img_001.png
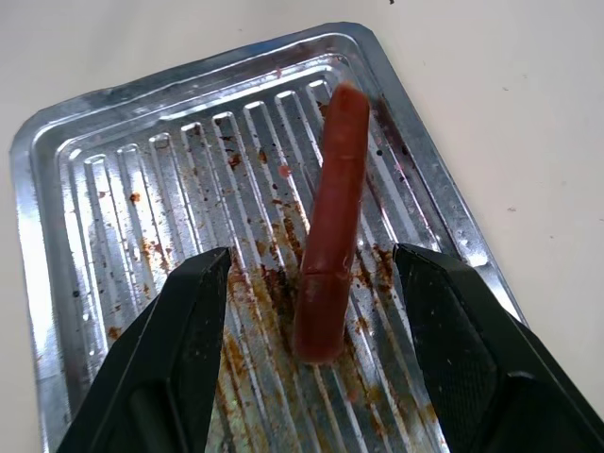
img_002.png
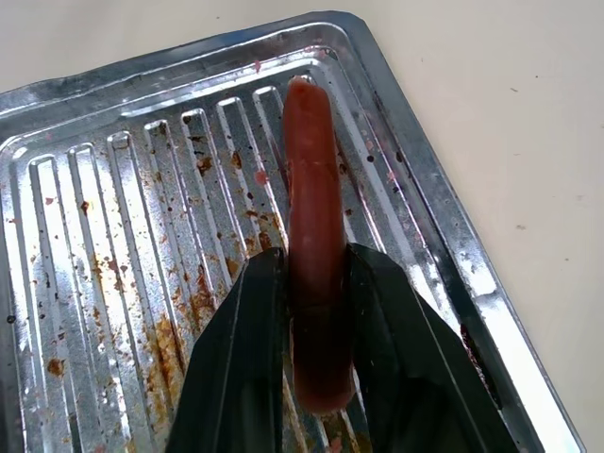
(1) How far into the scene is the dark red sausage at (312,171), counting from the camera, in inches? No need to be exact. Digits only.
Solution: 4
